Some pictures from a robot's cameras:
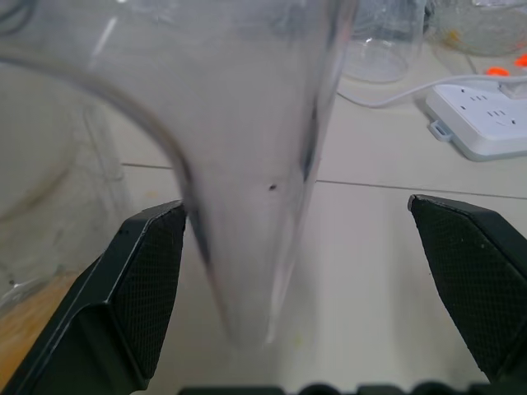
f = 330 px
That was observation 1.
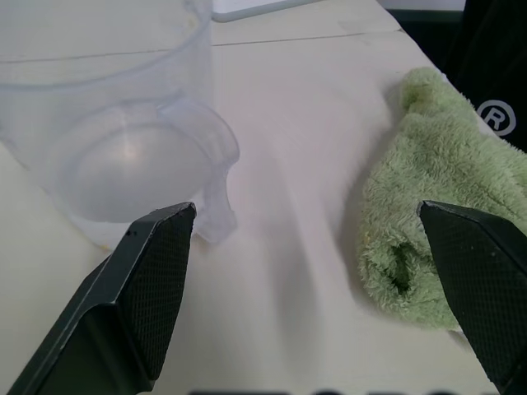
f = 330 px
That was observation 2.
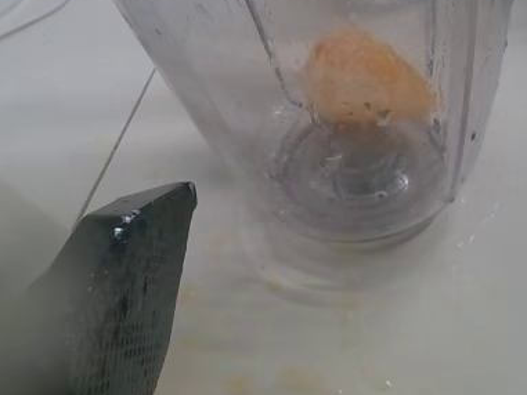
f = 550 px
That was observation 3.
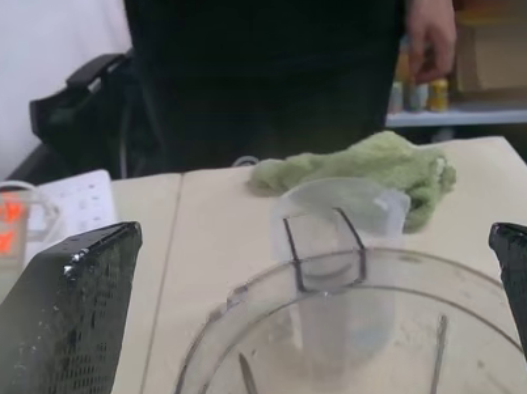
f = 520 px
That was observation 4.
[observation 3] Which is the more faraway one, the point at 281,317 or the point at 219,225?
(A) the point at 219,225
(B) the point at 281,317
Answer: A
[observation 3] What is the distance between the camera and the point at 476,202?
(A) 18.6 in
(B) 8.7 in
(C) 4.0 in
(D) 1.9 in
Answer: B
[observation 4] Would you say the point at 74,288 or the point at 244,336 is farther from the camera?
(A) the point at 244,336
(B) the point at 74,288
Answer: A
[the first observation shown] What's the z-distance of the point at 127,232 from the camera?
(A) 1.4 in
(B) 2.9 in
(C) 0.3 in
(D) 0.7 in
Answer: B
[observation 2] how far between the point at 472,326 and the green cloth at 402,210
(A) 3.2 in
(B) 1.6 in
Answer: A
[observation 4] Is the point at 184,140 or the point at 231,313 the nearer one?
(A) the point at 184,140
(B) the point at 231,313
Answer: B
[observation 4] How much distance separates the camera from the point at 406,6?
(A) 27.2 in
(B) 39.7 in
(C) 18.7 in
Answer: A
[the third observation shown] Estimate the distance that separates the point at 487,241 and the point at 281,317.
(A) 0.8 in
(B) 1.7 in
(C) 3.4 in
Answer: C
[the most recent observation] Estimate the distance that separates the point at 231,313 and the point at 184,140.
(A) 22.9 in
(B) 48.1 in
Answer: A
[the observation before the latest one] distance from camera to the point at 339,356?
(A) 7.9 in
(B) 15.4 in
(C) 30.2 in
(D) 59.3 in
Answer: A
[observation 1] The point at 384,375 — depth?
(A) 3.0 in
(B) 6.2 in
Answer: B
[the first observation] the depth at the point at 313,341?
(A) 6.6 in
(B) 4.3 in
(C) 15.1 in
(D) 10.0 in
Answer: A
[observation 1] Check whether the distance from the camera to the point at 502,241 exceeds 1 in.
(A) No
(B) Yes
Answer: B
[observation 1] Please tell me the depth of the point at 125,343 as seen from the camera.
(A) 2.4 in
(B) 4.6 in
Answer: A
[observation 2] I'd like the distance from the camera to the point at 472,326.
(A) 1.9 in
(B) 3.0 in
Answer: B
